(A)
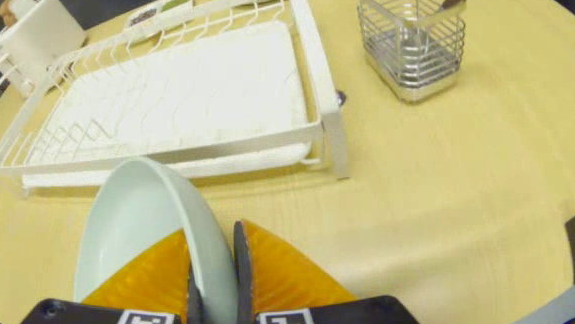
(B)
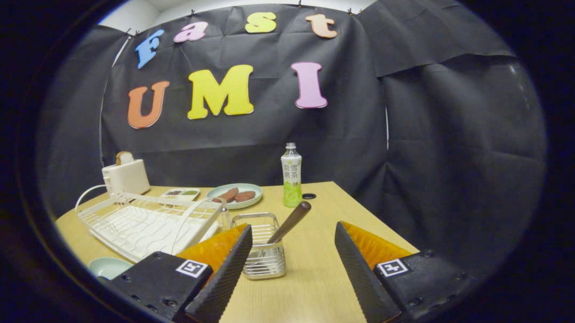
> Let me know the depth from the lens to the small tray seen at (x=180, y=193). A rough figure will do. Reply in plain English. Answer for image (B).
It's about 593 millimetres away.
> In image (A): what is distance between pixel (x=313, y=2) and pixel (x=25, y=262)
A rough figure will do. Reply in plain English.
I get 609 millimetres.
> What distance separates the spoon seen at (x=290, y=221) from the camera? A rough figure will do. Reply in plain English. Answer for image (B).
Looks like 179 millimetres.
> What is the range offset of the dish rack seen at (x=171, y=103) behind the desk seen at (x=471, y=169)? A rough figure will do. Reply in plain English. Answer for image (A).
The dish rack seen at (x=171, y=103) sits 139 millimetres further back.
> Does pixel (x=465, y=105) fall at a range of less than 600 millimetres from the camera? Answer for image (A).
Yes.
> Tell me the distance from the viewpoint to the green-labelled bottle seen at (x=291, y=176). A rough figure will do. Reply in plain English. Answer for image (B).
The green-labelled bottle seen at (x=291, y=176) sits about 491 millimetres away.
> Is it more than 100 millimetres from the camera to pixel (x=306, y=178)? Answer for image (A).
Yes.
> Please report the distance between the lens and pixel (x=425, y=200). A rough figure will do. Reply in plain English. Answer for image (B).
Roughly 583 millimetres from the viewpoint.
